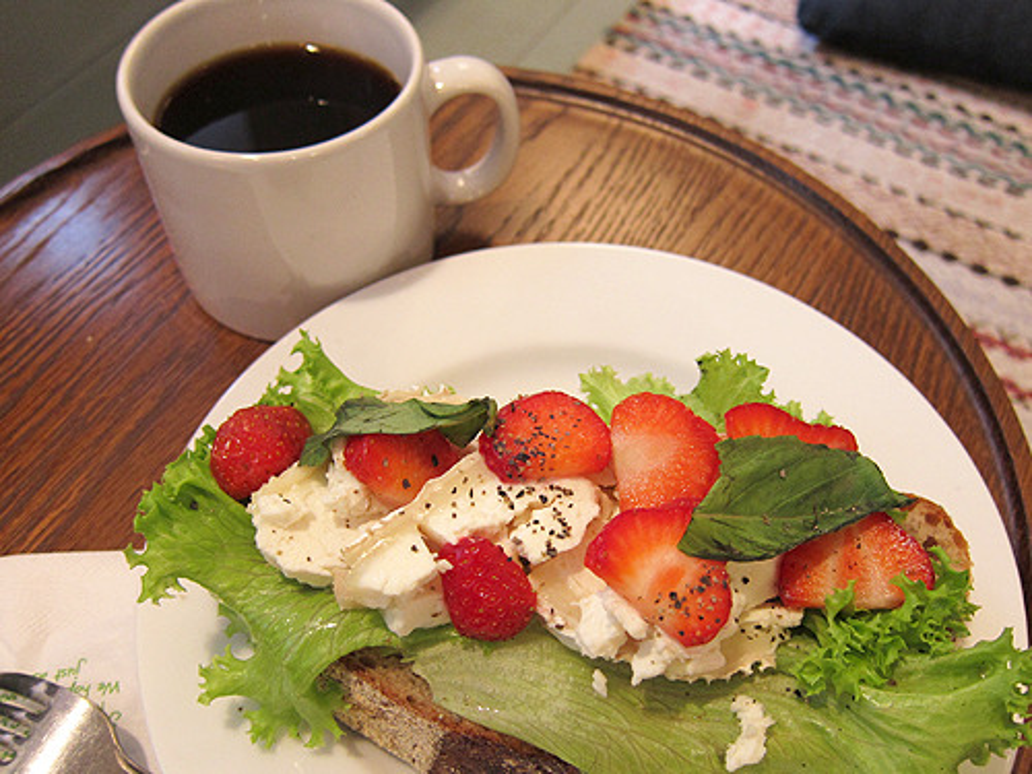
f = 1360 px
Find the bigger object: the black coffee in mug or the sliced strawberry at 857,564.
A) the sliced strawberry
B) the black coffee in mug
=> B) the black coffee in mug
The crumbled cheese piece at 506,510: how long?
A) 0.046 meters
B) 0.024 meters
C) 0.090 meters
=> A) 0.046 meters
Teleop here, how wide is the whole strawberry at 486,591 so I can set the jaws?
A) 0.008 meters
B) 0.014 meters
C) 0.026 meters
=> C) 0.026 meters
What is the length of the white soft cheese at 645,640 at its widest or tallest, whichever is longer?
A) 0.105 meters
B) 0.059 meters
=> B) 0.059 meters
How far is it from the green lettuce leaf at 254,587 over to the crumbled cheese piece at 506,510?
A) 0.065 meters
B) 0.132 meters
C) 0.032 meters
=> A) 0.065 meters
Is it the black coffee in mug or the whole strawberry at 486,591 that's farther from the camera?
A) the whole strawberry
B) the black coffee in mug
=> B) the black coffee in mug
